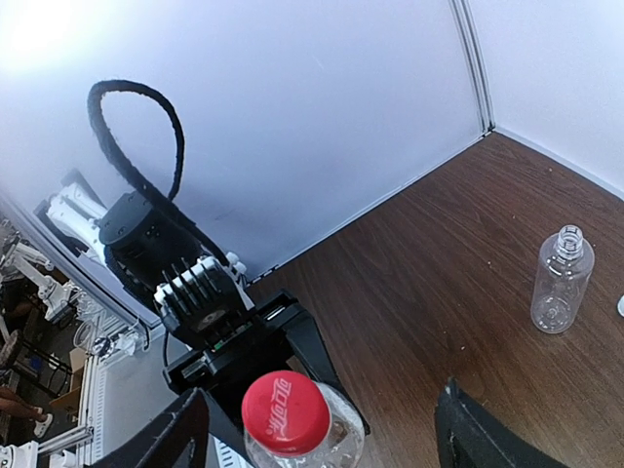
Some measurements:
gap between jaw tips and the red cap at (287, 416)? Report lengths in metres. ~0.014 m
